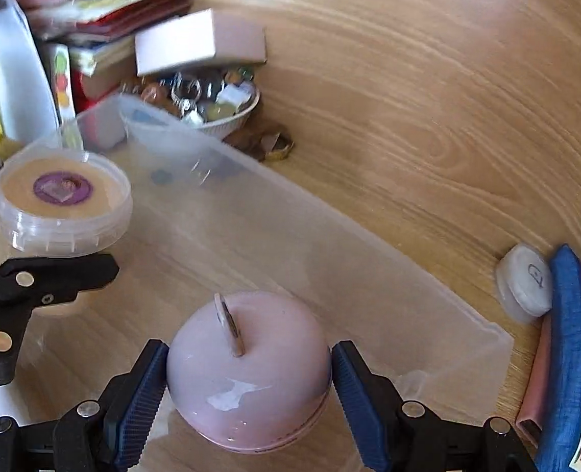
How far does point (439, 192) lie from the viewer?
249 millimetres

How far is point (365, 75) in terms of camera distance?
0.213m

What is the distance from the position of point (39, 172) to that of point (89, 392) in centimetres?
11.7

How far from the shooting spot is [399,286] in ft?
0.432

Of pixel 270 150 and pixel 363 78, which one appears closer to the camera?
pixel 363 78

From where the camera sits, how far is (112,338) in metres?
0.148

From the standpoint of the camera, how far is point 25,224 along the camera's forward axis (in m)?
0.086

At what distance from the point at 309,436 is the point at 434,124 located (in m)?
0.226

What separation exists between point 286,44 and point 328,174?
0.382ft

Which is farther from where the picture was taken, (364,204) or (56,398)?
(364,204)

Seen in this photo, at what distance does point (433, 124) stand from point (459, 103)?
1.12 inches

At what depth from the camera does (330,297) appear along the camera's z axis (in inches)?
6.57

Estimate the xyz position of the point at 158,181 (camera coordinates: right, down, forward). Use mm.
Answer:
(-99, -44, 223)

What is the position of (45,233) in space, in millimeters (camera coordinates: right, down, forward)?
(-88, -3, 90)

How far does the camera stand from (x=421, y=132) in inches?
8.80

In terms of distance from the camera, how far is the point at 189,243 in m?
0.197

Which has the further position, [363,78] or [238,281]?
[363,78]

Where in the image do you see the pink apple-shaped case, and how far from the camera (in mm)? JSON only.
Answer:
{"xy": [248, 369], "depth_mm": 89}
